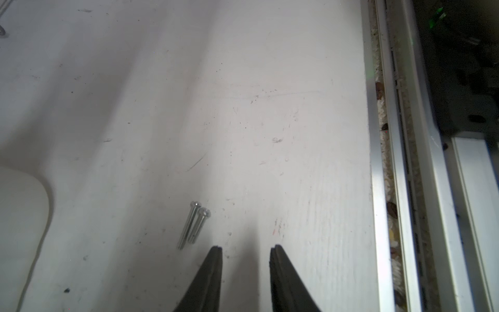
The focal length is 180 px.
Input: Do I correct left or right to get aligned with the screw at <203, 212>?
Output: Left.
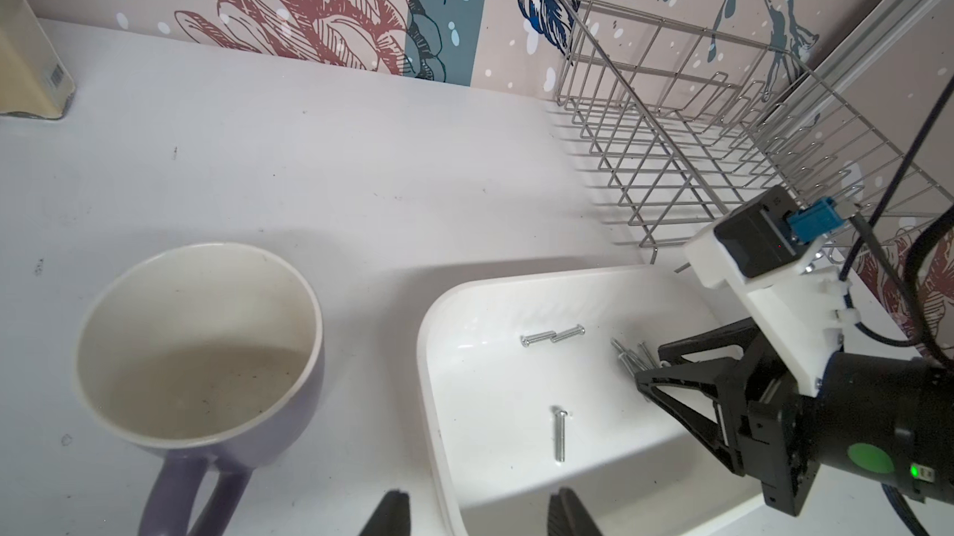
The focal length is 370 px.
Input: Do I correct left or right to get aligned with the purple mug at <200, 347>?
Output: Left.
